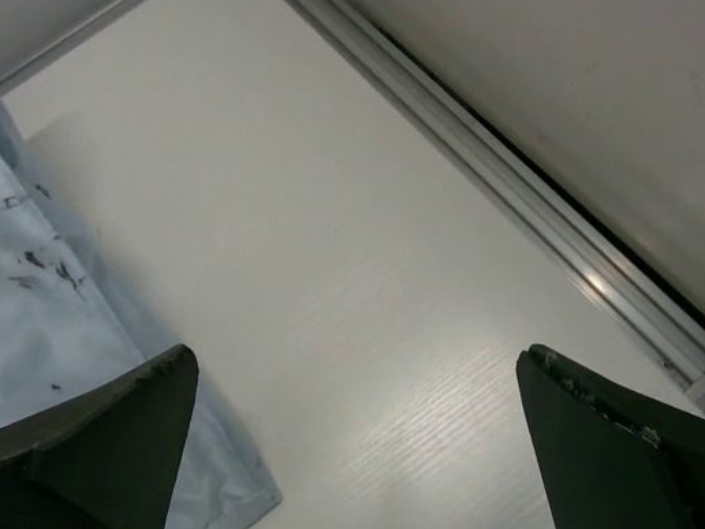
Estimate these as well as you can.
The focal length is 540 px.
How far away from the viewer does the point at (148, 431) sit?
Estimated at 0.114 meters.
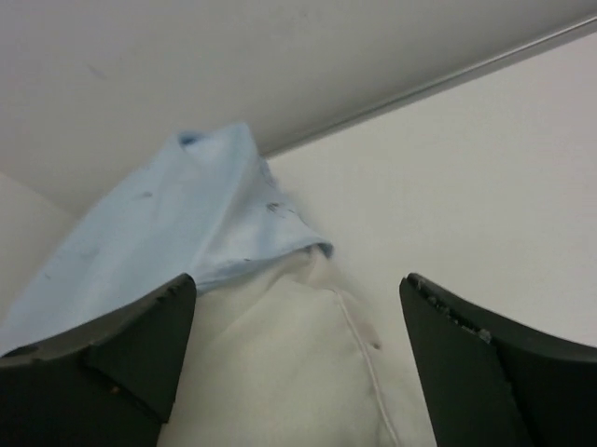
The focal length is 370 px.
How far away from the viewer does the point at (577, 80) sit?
Estimated at 0.339 meters.
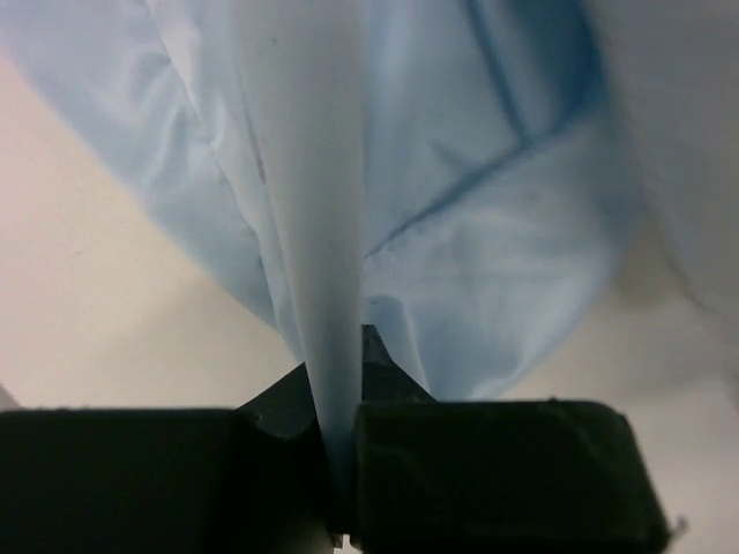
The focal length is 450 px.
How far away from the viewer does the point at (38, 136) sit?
Estimated at 0.216 meters.
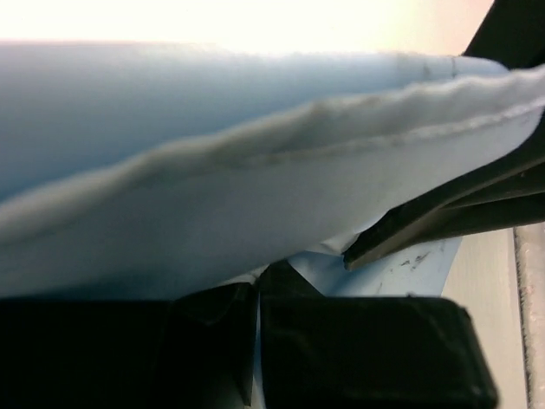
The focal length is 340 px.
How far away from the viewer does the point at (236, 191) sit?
Estimated at 0.061 meters.
